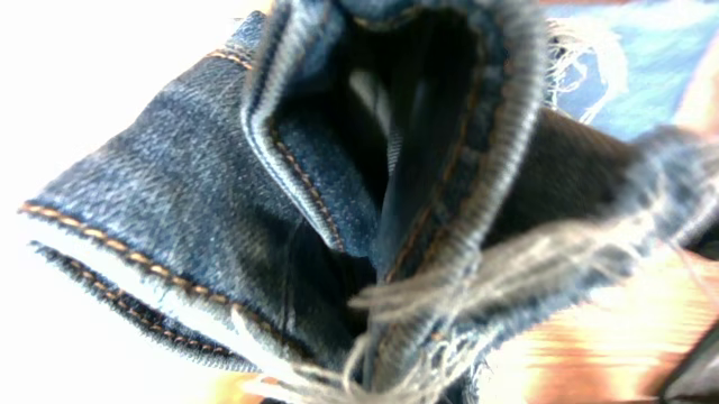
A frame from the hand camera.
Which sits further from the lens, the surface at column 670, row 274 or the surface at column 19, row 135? The surface at column 670, row 274.
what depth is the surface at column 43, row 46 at 19.8cm.
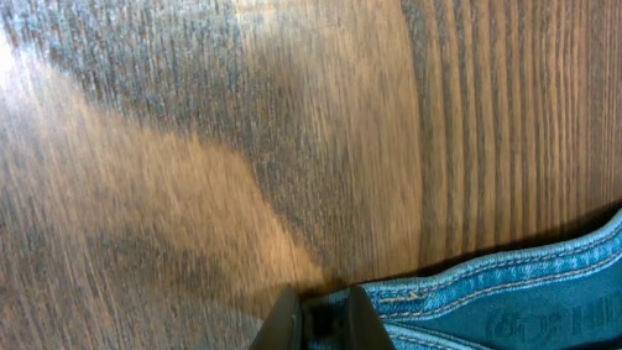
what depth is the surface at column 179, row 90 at 8.2cm.
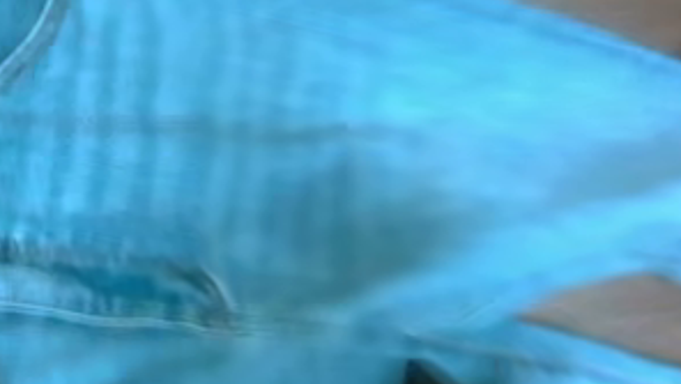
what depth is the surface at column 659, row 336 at 51.0cm.
